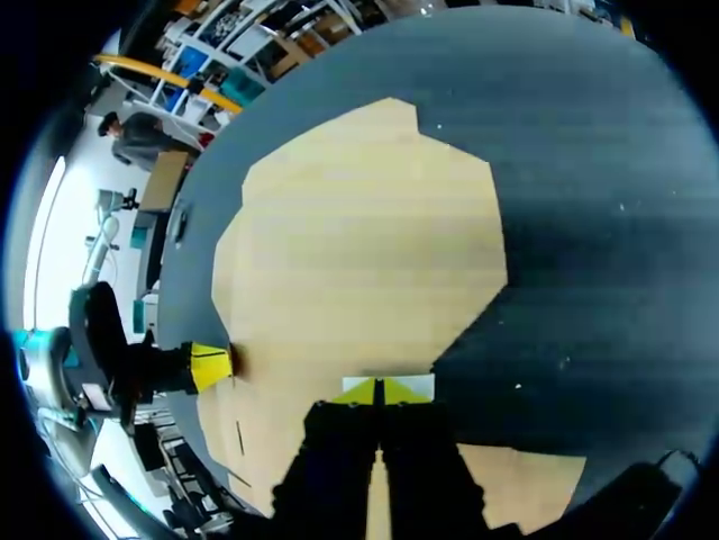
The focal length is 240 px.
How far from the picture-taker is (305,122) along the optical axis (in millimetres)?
184

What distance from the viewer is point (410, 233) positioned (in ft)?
0.385

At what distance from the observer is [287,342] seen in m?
0.152

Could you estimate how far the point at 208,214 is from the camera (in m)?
0.272

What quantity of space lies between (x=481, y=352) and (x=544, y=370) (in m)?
0.032

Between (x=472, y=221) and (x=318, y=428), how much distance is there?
0.107m

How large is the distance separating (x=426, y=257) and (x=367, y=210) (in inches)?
1.81

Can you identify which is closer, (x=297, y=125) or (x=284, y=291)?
(x=284, y=291)

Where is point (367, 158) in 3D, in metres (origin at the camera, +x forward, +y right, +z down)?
(0.137, -0.005, -0.086)

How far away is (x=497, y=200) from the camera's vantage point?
97 millimetres

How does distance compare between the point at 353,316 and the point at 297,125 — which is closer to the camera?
the point at 353,316

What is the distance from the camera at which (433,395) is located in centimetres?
10.3

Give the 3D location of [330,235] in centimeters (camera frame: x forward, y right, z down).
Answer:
(14.3, -2.8, -3.3)

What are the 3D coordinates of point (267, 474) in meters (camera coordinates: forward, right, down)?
(0.159, -0.106, 0.180)

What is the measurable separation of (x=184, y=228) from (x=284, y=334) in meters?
0.399

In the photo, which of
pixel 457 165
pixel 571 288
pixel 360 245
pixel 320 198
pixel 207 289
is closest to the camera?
pixel 571 288

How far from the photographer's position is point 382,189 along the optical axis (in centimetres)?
12.9

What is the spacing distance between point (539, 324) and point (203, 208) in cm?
43.3

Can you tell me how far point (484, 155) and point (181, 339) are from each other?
455mm

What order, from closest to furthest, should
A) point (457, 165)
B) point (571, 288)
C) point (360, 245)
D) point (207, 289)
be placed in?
point (571, 288) < point (457, 165) < point (360, 245) < point (207, 289)

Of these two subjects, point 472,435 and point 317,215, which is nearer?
point 472,435

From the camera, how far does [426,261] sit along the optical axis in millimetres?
112

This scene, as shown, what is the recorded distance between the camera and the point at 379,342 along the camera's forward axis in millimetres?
120
